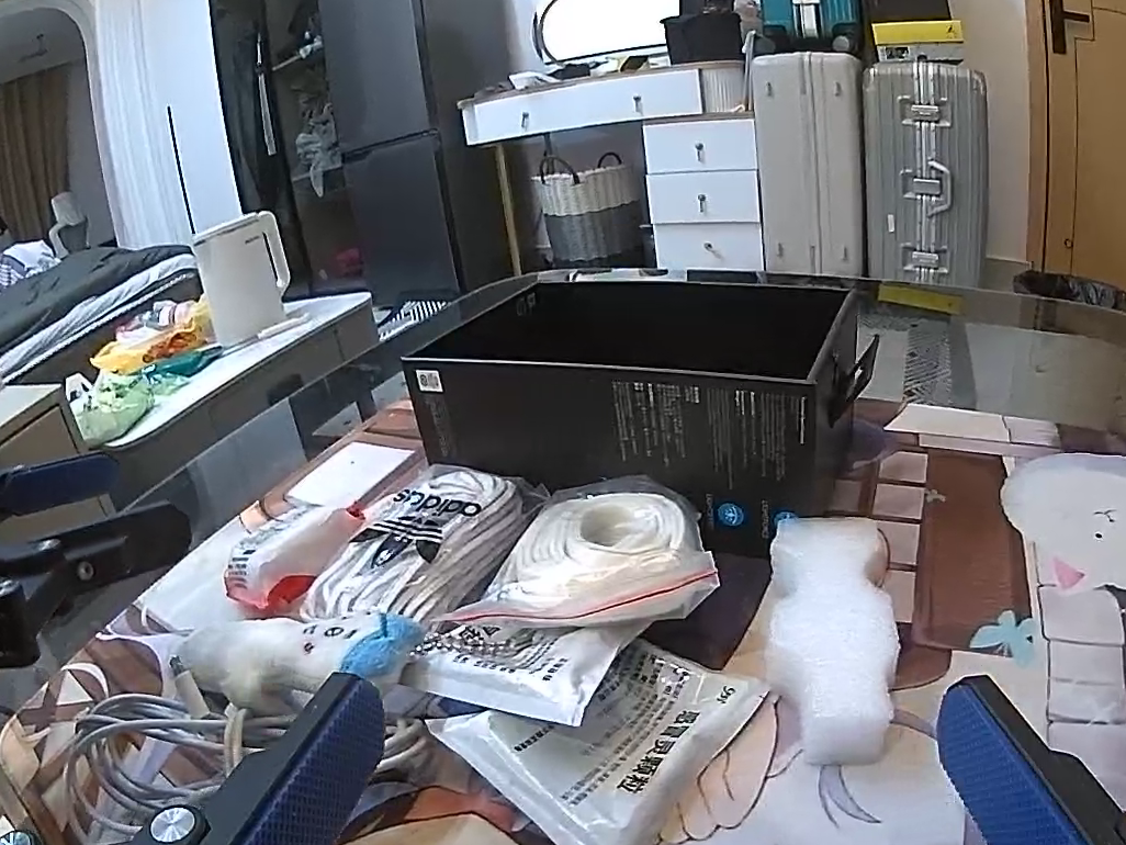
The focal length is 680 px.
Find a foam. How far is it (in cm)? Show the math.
Pixel: (834, 633)
Opposite edges: (768, 641), (898, 643)
Apparent span = √((898 - 768)² + (643 - 641)²) = 130 px
Actual span ≈ 3.8 cm
Distance from the camera = focal length · actual span / apparent span = 680 · 3.8 / 130 = 19.9 cm
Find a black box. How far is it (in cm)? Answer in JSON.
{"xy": [718, 391], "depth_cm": 22.5}
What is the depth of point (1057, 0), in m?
1.459
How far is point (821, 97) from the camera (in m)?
1.573
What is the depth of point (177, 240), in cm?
264.5
